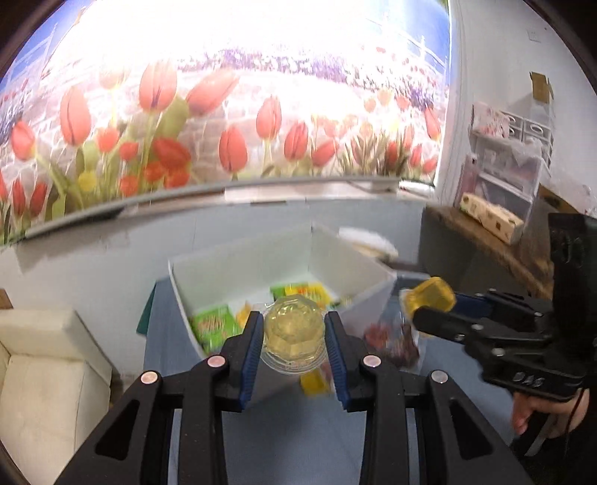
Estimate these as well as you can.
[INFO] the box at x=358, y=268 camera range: 38.7 centimetres
